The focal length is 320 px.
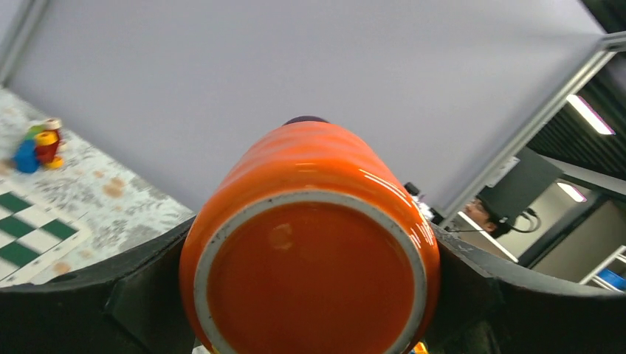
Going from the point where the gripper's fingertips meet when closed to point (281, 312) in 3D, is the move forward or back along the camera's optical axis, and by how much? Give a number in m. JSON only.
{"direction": "back", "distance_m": 0.055}

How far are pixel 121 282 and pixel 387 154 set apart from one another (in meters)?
0.77

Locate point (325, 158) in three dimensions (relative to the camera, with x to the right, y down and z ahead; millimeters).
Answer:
(3, -6, 90)

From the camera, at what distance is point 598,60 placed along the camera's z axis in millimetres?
730

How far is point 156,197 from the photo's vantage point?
729 millimetres

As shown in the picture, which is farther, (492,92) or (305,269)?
(492,92)

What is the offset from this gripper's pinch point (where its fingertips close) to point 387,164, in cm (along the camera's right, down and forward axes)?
(18.6, -6.0, 65.6)

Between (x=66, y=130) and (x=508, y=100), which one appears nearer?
(x=66, y=130)

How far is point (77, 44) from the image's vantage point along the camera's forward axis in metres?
0.69

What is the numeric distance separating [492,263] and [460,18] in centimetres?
79.0

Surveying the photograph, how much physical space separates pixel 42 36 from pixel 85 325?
0.89 metres

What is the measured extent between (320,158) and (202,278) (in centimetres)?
4.8

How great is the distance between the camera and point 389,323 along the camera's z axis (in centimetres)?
9.4

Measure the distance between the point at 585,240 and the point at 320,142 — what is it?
441.0cm

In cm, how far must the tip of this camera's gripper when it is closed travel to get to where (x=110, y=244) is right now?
51.9

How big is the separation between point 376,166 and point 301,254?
1.50 inches

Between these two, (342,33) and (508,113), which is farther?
(508,113)

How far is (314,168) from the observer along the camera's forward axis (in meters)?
0.09

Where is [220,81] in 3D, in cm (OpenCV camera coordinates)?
(-21.7, -22.8, 72.8)

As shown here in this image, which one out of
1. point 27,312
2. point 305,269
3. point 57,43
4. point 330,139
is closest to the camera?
point 27,312

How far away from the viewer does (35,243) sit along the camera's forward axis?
1.456 ft

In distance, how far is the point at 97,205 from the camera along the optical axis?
1.911 feet

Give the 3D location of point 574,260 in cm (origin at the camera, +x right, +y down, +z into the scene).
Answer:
(276.1, 85.4, 332.9)

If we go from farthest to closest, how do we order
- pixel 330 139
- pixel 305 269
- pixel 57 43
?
pixel 57 43, pixel 330 139, pixel 305 269

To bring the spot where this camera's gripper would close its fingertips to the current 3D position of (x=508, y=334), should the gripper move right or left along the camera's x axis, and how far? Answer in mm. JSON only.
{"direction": "right", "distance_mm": 44}

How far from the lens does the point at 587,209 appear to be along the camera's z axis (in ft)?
11.46

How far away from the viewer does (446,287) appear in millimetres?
99
